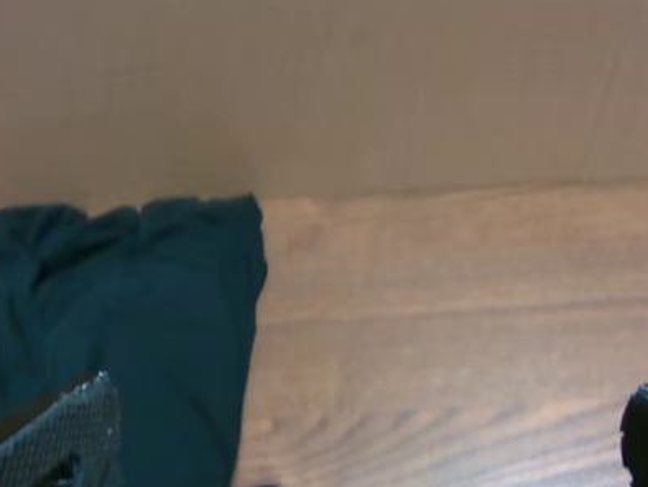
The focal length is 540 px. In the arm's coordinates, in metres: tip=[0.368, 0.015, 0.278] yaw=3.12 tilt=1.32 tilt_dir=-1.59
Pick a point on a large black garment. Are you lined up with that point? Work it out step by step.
Large black garment: pixel (115, 293)
Spot straight below the gripper: below the picture
Error right in the picture ≈ -0.226 m
Error up in the picture ≈ 0.252 m
Picture right, in the arm's axes = (cos(yaw), sin(yaw)) = (cos(3.12), sin(3.12)) = (-1.000, 0.022)
Picture up, in the arm's axes = (-sin(yaw), cos(yaw)) = (-0.022, -1.000)
Move = error right × picture right + error up × picture up = -0.226 × (-1.000, 0.022) + 0.252 × (-0.022, -1.000) = (0.220, -0.257) m
New position = tip + move = (0.368, 0.015) + (0.220, -0.257) = (0.588, -0.242) m
Distance to move = √(0.220² + (-0.257)²) = 0.338 m
Lined up (within 0.02 m)? 0.338 ≥ 0.02, so no
